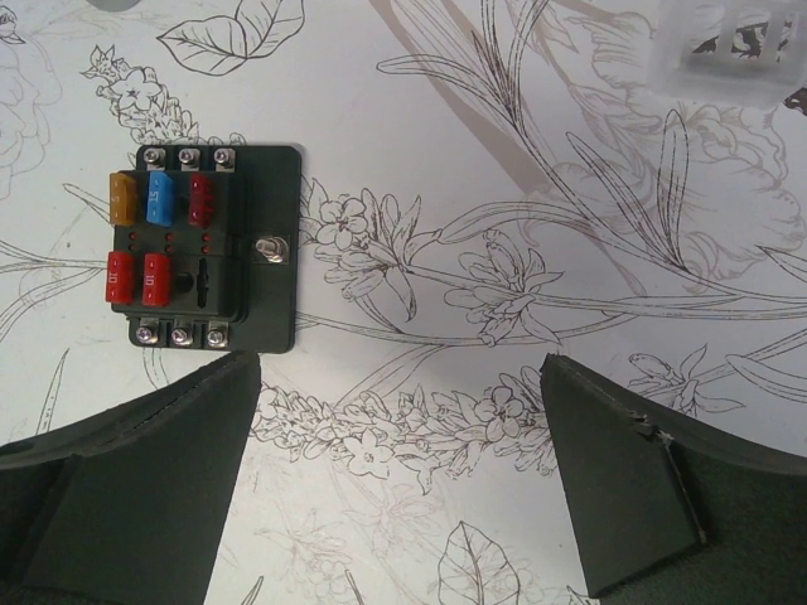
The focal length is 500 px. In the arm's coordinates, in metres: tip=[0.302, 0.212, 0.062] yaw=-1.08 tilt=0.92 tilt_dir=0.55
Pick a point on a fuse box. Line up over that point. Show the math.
Fuse box: at (203, 214)
Spot straight below the gripper: (404, 354)
Error right in the image ≈ -0.071 m
Error up in the image ≈ 0.053 m
Image right, in the arm's axes = (cos(yaw), sin(yaw)) = (cos(-1.08), sin(-1.08)) = (0.471, -0.882)
Image up, in the arm's axes = (-sin(yaw), cos(yaw)) = (0.882, 0.471)
Move = error right · image right + error up · image up = -0.071 · (0.471, -0.882) + 0.053 · (0.882, 0.471) = (0.013, 0.088) m
Target = tip + move = (0.302, 0.212) + (0.013, 0.088) = (0.315, 0.300) m
Distance to move = √(0.013² + 0.088²) = 0.089 m
Lined up already (within 0.02 m)? 0.089 ≥ 0.02, so no
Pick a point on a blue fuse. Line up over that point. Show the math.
Blue fuse: at (160, 185)
Spot straight below the gripper: (404, 354)
Error right in the image ≈ -0.087 m
Error up in the image ≈ 0.064 m
Image right, in the arm's axes = (cos(yaw), sin(yaw)) = (cos(-1.08), sin(-1.08)) = (0.471, -0.882)
Image up, in the arm's axes = (-sin(yaw), cos(yaw)) = (0.882, 0.471)
Move = error right · image right + error up · image up = -0.087 · (0.471, -0.882) + 0.064 · (0.882, 0.471) = (0.015, 0.107) m
Target = tip + move = (0.302, 0.212) + (0.015, 0.107) = (0.317, 0.319) m
Distance to move = √(0.015² + 0.107²) = 0.108 m
Lined up already (within 0.02 m)? 0.108 ≥ 0.02, so no
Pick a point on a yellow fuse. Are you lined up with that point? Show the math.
Yellow fuse: at (121, 183)
Spot straight below the gripper: (404, 354)
Error right in the image ≈ -0.102 m
Error up in the image ≈ 0.065 m
Image right, in the arm's axes = (cos(yaw), sin(yaw)) = (cos(-1.08), sin(-1.08)) = (0.471, -0.882)
Image up, in the arm's axes = (-sin(yaw), cos(yaw)) = (0.882, 0.471)
Move = error right · image right + error up · image up = -0.102 · (0.471, -0.882) + 0.065 · (0.882, 0.471) = (0.009, 0.121) m
Target = tip + move = (0.302, 0.212) + (0.009, 0.121) = (0.311, 0.333) m
Distance to move = √(0.009² + 0.121²) = 0.121 m
Lined up (within 0.02 m)? 0.121 ≥ 0.02, so no
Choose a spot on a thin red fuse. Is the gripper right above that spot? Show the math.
Thin red fuse: at (158, 264)
Spot straight below the gripper: (404, 354)
Error right in the image ≈ -0.088 m
Error up in the image ≈ 0.035 m
Image right, in the arm's axes = (cos(yaw), sin(yaw)) = (cos(-1.08), sin(-1.08)) = (0.471, -0.882)
Image up, in the arm's axes = (-sin(yaw), cos(yaw)) = (0.882, 0.471)
Move = error right · image right + error up · image up = -0.088 · (0.471, -0.882) + 0.035 · (0.882, 0.471) = (-0.011, 0.094) m
Target = tip + move = (0.302, 0.212) + (-0.011, 0.094) = (0.291, 0.306) m
Distance to move = √((-0.011)² + 0.094²) = 0.095 m
Lined up (within 0.02 m)? 0.095 ≥ 0.02, so no
